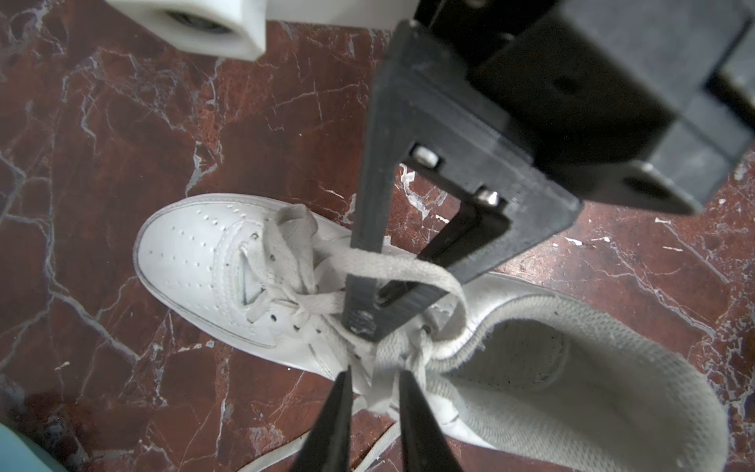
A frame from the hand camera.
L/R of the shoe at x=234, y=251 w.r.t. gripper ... left
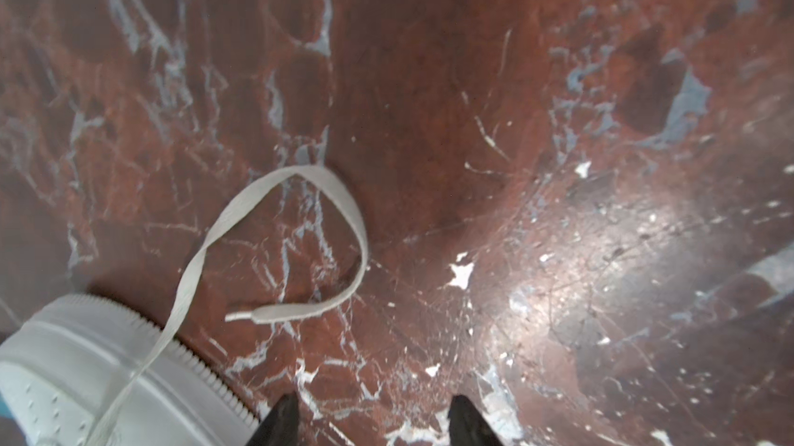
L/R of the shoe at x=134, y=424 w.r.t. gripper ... left
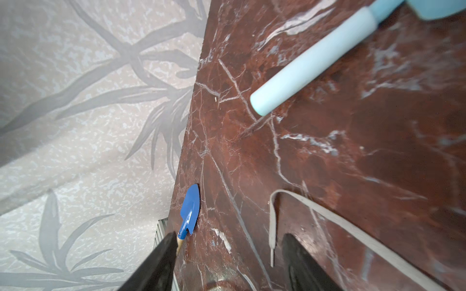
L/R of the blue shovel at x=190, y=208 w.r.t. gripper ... left
